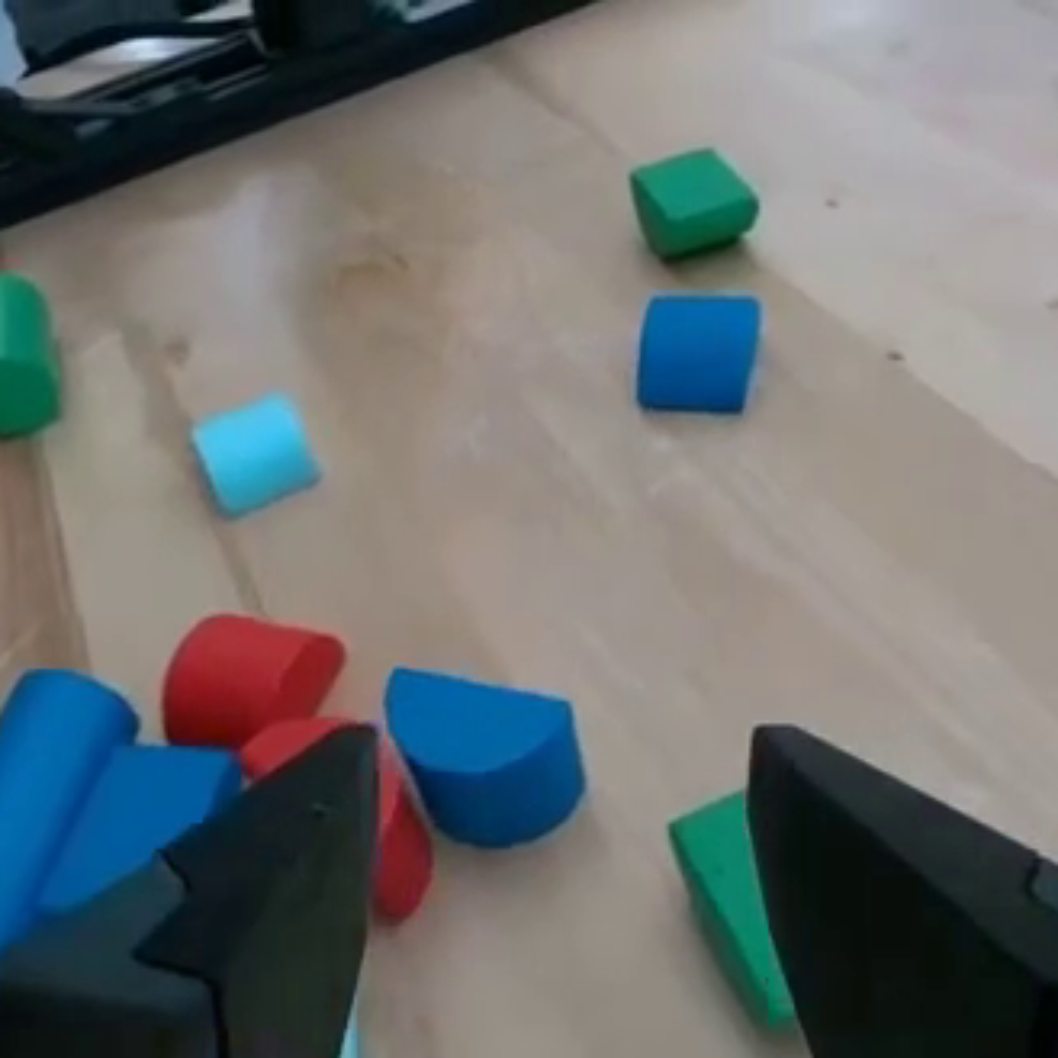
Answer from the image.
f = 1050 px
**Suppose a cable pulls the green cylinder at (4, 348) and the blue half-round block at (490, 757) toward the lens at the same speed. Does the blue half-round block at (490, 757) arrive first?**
yes

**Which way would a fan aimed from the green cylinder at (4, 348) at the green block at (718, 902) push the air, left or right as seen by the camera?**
right

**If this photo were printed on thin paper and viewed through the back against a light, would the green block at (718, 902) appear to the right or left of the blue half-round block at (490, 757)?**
left

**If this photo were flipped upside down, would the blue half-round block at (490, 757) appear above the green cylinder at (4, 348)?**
yes

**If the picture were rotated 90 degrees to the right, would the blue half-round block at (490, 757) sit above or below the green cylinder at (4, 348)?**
below

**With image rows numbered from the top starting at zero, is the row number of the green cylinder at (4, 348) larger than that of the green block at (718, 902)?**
no

